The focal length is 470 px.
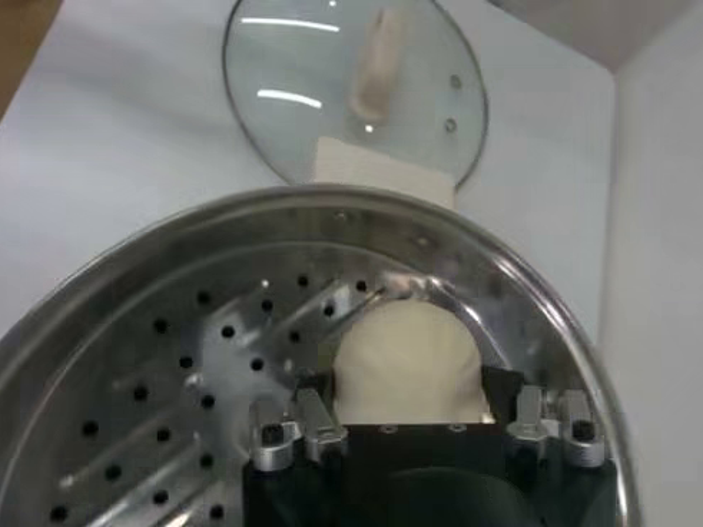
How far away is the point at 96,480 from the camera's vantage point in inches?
8.77

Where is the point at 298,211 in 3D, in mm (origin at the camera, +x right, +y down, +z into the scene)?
(-24, -24, 221)

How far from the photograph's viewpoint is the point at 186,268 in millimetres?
253

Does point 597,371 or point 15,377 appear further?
point 597,371

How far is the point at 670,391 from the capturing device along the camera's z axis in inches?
16.82

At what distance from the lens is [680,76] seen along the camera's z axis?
0.52 m

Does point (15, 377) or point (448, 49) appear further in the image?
point (448, 49)

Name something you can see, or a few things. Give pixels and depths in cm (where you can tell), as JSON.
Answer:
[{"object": "cover", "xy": [352, 79], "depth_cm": 49.0}, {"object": "perforated tray", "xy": [143, 414], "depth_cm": 23.5}, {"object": "baozi", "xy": [404, 355]}]

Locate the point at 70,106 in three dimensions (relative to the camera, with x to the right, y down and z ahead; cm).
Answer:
(-23.0, -12.9, 40.8)

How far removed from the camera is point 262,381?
254 millimetres

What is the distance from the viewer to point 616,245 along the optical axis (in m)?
0.54

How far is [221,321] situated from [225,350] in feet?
0.05

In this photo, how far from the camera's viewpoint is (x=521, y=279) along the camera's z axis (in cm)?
23.2

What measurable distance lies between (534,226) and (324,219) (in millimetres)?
349

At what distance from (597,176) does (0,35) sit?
136.0cm

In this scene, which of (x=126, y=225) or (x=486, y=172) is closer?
(x=126, y=225)

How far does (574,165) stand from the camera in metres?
0.55

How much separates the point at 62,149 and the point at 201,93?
123mm
